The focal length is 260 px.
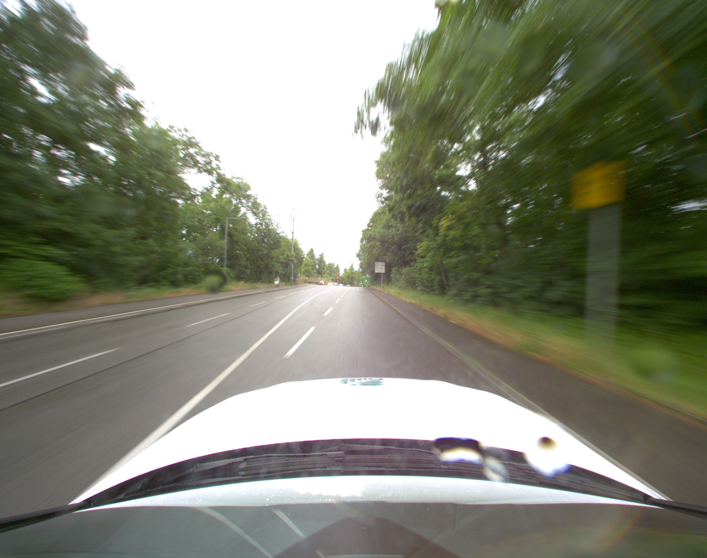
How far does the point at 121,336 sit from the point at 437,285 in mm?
17170

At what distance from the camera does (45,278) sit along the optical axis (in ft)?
33.9

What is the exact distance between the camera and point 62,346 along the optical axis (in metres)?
6.05

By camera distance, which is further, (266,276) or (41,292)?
(266,276)

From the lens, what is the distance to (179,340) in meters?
6.53

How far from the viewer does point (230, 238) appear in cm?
3324

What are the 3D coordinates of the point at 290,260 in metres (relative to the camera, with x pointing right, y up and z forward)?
(-14.89, 3.67, 57.54)

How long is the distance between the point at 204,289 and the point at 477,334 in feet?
73.9

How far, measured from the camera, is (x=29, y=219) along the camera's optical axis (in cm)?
1099

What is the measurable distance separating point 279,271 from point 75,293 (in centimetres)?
4247

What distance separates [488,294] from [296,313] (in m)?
7.80

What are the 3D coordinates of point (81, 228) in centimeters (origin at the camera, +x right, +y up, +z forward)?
(-1382, 244, 1321)

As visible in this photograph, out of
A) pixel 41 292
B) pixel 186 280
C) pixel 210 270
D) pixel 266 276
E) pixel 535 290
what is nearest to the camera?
pixel 535 290

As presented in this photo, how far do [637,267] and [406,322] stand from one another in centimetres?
570

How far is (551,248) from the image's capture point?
7198 millimetres

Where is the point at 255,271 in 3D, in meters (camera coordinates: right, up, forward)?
(-16.00, 0.87, 41.30)

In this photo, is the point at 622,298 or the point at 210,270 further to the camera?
the point at 210,270

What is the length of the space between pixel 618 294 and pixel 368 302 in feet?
41.4

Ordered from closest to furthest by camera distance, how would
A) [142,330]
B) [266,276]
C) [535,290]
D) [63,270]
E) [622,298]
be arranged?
[622,298] < [535,290] < [142,330] < [63,270] < [266,276]

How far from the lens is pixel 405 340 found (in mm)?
6575

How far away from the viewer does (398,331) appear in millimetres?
7559

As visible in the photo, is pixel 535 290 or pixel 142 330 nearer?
pixel 535 290

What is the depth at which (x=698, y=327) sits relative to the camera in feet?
16.1
